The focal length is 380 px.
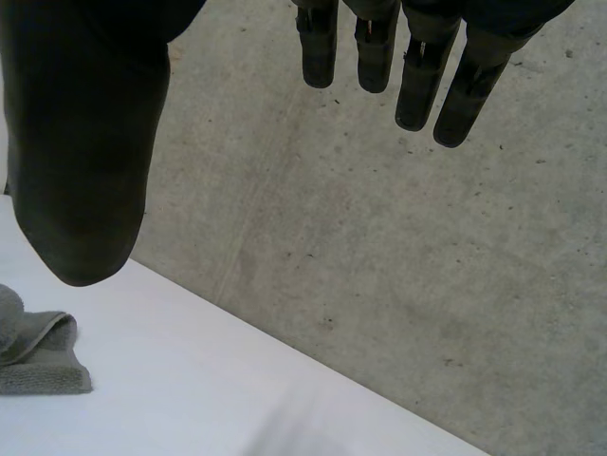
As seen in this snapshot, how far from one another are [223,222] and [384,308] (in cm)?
32.8

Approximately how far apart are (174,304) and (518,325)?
0.56 m

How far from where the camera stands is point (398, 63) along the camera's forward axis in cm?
58.6

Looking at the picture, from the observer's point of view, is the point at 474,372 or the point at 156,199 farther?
the point at 156,199

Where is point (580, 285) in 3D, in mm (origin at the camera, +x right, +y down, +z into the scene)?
(408, 88, 537)

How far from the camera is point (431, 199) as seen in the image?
1.937ft

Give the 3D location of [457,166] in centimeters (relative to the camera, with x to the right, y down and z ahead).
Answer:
(24.3, -9.0, 57.4)

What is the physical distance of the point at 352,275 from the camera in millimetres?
638

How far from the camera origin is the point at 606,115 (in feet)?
1.66

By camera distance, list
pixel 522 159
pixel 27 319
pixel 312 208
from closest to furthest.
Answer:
pixel 27 319
pixel 522 159
pixel 312 208

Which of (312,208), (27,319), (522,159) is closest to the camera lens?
(27,319)

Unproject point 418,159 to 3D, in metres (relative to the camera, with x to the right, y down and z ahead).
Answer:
(0.188, -0.104, 0.591)

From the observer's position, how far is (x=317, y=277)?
0.66 m

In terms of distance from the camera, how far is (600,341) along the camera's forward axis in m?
0.54

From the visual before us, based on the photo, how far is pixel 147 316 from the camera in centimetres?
59.0

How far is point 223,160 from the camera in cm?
69.2

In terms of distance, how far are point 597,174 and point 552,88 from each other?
0.443ft

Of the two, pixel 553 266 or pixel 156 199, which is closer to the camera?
pixel 553 266

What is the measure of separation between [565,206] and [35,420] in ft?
2.27

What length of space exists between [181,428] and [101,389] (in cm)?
10.1

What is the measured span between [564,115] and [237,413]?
603mm

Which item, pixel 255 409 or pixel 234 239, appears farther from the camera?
pixel 234 239

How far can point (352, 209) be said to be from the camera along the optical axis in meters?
0.63
